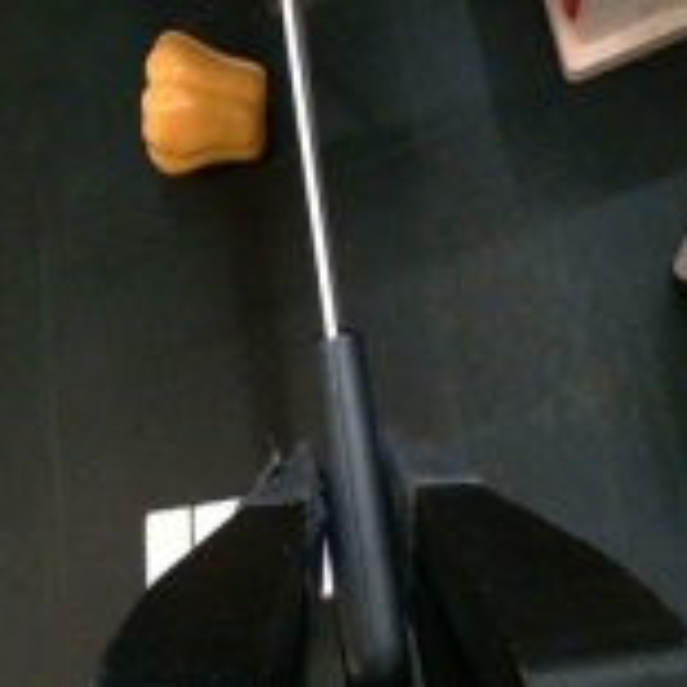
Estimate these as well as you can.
Q: Does point (152, 503) sit beyond the 74 centimetres mark from the camera?
A: nope
Q: When you look at this picture and think about how far things are from the camera, which would you say is nearer, point (640, 285) or point (667, 631)?
A: Point (667, 631).
Q: What's the camera's distance to point (166, 334)?
A: 34.4 centimetres from the camera.
Q: depth of point (245, 436)
A: Maybe 32.5 centimetres.
Q: What's the camera depth reading for point (219, 73)?
A: 32.7 centimetres.
Q: What distance is there between point (245, 436) and point (640, 285)?
A: Straight line: 18.0 centimetres.
